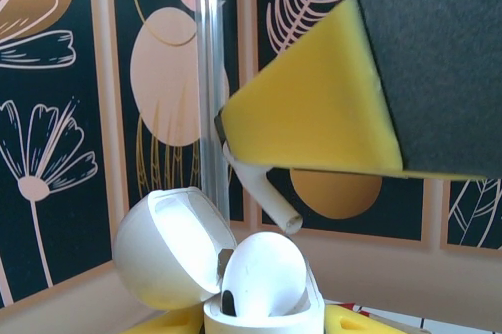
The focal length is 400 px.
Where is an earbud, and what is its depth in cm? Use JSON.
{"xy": [265, 273], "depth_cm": 7.3}
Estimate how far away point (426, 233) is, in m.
0.682
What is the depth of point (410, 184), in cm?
68.4
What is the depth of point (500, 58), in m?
0.079
